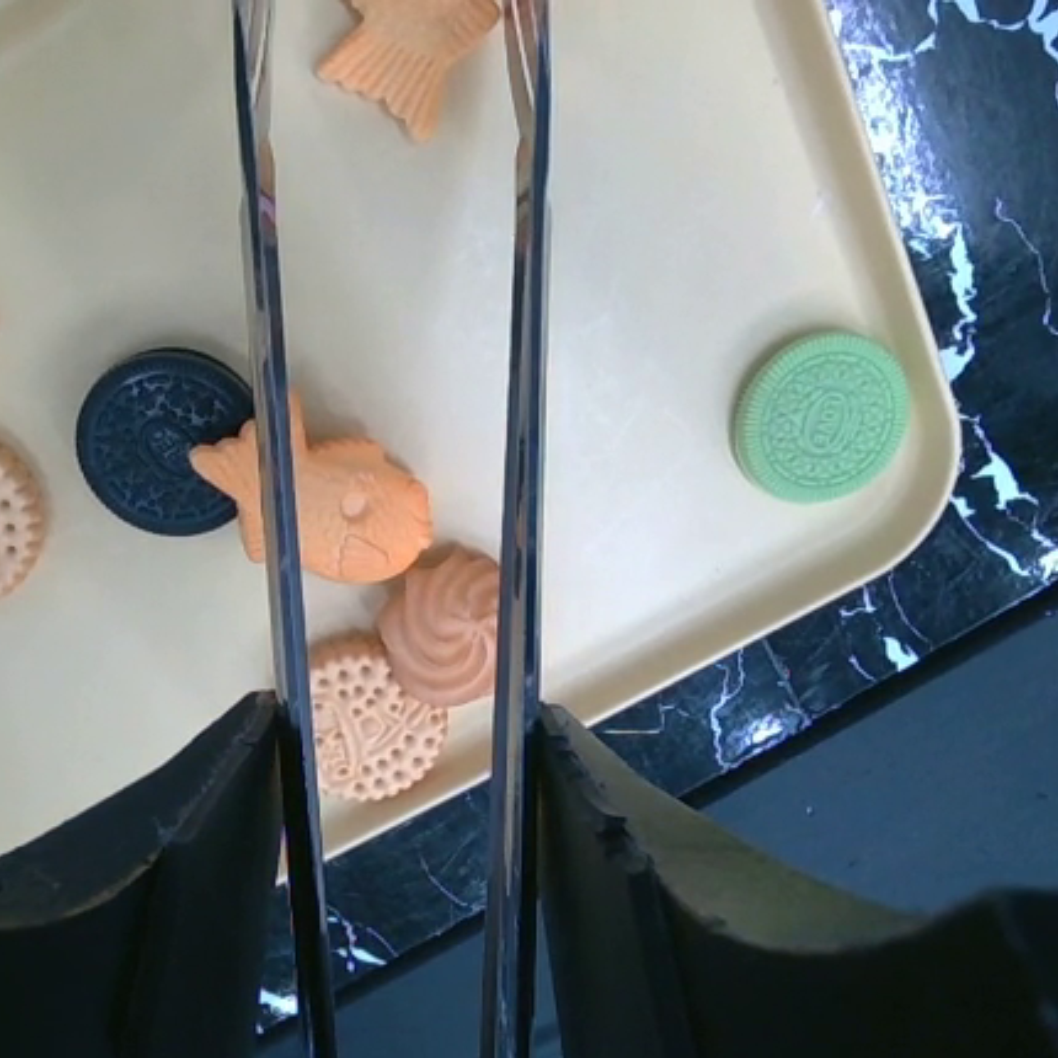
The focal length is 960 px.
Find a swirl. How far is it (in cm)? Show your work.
Position in the image: (436, 621)
Endpoints: (434, 704), (439, 564)
Size in the image = sqrt((439 - 434)^2 + (704 - 564)^2) = 140 px
True size ≈ 3.7 cm
Depth = focal length * true size / size in the image = 960 * 3.7 / 140 = 25.4 cm
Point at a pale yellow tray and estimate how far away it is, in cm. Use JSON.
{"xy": [55, 136], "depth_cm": 21.6}
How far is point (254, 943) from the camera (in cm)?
12.0
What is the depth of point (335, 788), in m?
0.272
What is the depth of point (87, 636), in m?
0.261
